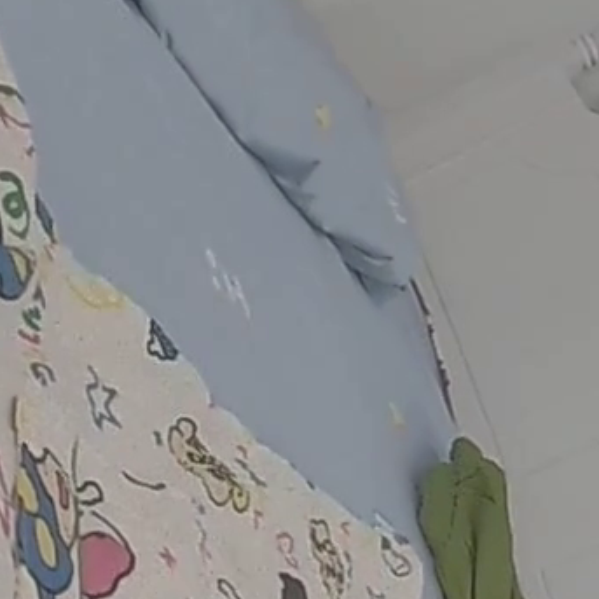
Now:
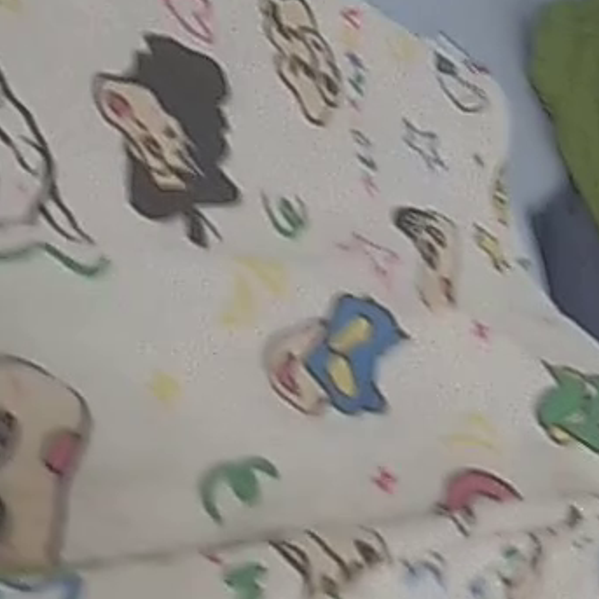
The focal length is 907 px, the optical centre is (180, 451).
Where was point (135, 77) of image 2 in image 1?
out of view
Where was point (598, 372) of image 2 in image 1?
out of view
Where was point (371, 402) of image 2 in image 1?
out of view
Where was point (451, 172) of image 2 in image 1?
out of view
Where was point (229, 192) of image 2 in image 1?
out of view
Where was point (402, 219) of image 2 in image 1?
out of view
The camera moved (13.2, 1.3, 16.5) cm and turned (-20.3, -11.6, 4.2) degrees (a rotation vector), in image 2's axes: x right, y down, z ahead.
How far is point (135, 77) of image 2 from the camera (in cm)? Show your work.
Same point in image 1: out of view, so can't triangulate
Depth by eye ≈ 20.7 cm
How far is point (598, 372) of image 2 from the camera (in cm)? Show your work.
Same point in image 1: out of view, so can't triangulate
Depth by eye ≈ 32.2 cm
